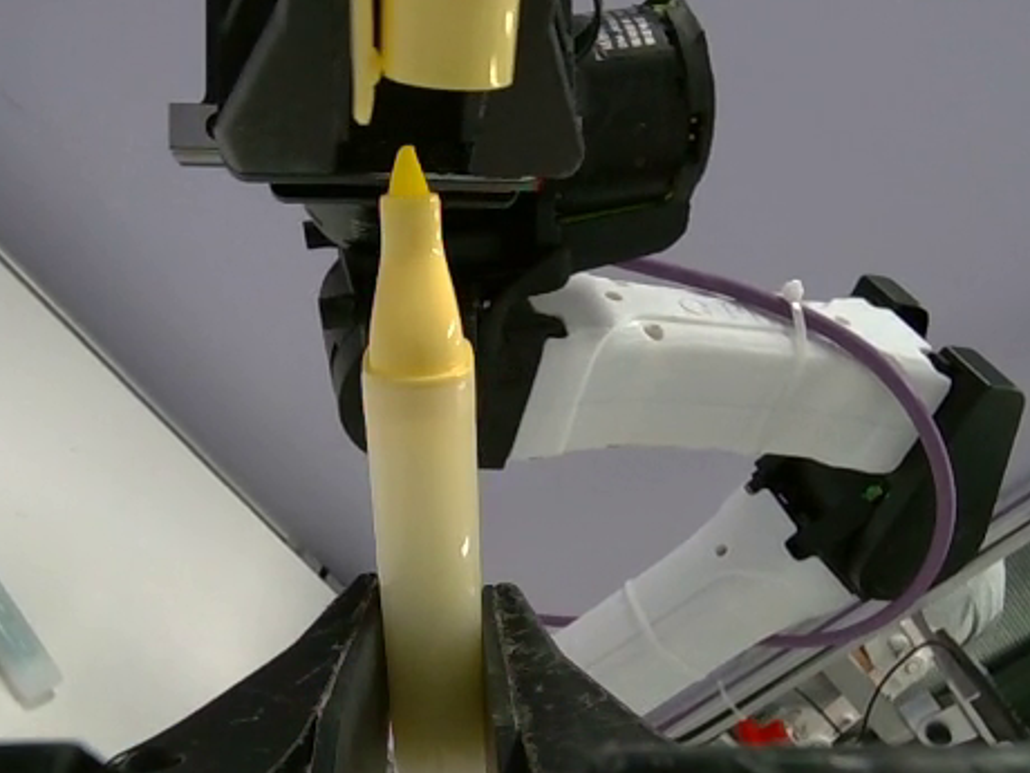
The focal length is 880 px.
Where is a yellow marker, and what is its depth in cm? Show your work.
Position in the image: (417, 386)
Opposite edges: (372, 506), (477, 502)
Apparent size = √((477 − 372)² + (506 − 502)²) = 105 px
Real size ≈ 1.4 cm
Distance = focal length × real size ÷ apparent size = 880 × 1.4 ÷ 105 = 11.7 cm
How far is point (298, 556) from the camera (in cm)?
73.4
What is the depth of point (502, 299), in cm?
27.3
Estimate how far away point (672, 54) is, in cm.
24.4
